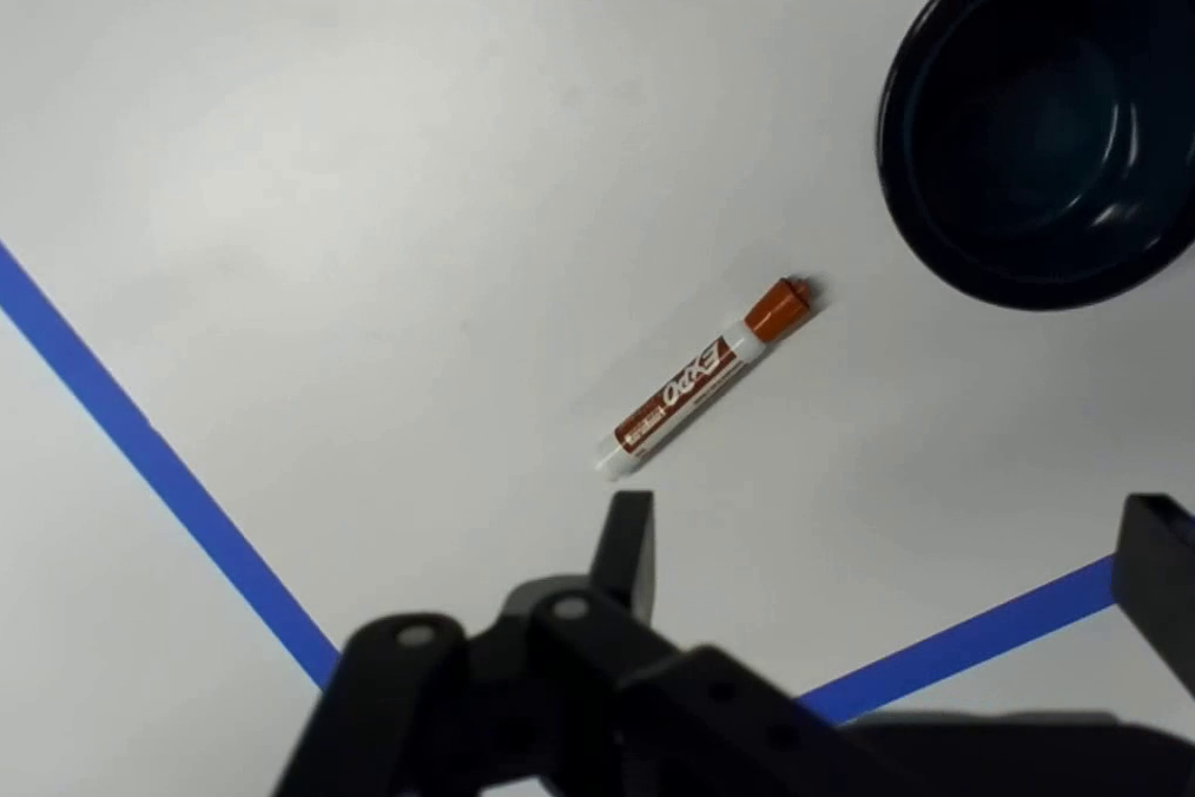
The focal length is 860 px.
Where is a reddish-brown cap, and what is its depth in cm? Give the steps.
Pixel: (780, 310)
Endpoints: (755, 334), (807, 283)
Size in the image = √((807 - 755)² + (334 - 283)²) = 73 px
Real size ≈ 3.0 cm
Distance from the camera = focal length · real size / size in the image = 860 · 3.0 / 73 = 35.3 cm
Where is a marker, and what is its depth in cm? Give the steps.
Pixel: (739, 346)
Endpoints: (599, 471), (807, 284)
Size in the image = √((807 - 599)² + (471 - 284)²) = 280 px
Real size ≈ 12.4 cm
Distance from the camera = focal length · real size / size in the image = 860 · 12.4 / 280 = 38.1 cm
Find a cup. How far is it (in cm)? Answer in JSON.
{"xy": [1074, 125], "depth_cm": 31.0}
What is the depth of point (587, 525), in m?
0.403
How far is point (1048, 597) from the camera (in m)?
0.388
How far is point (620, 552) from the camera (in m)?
0.133
